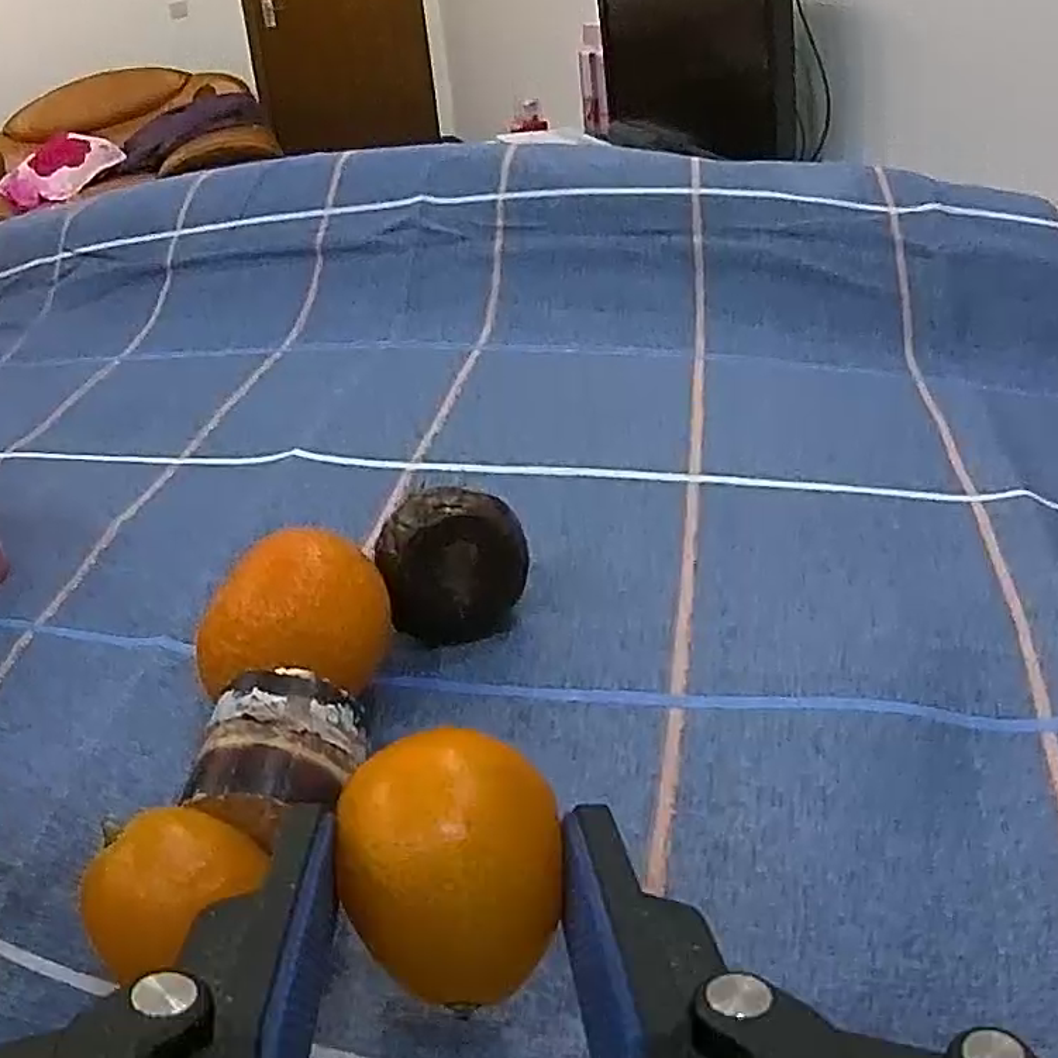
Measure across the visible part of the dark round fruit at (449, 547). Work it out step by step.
Actual span ≈ 3.8 cm
Endpoints: (431, 488), (478, 638)
Span in the image = √((478 − 431)² + (638 − 488)²) = 157 px
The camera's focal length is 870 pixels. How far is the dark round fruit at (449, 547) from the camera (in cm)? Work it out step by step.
Depth = focal length × actual span ÷ span in the image = 870 × 3.8 ÷ 157 = 21.1 cm
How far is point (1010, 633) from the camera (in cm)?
18.3
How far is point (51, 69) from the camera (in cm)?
328.3
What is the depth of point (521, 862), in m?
0.109
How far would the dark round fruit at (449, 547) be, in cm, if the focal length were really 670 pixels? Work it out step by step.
Depth = focal length × actual span ÷ span in the image = 670 × 3.8 ÷ 157 = 16.2 cm
